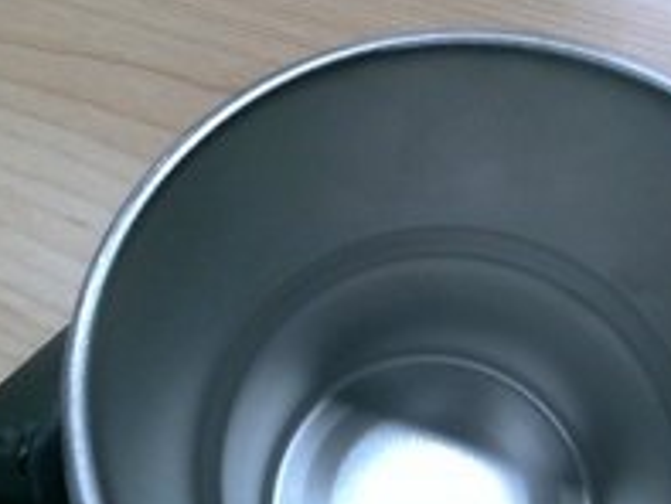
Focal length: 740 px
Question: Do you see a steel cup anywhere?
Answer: Yes.

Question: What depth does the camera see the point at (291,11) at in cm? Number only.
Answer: 20.6

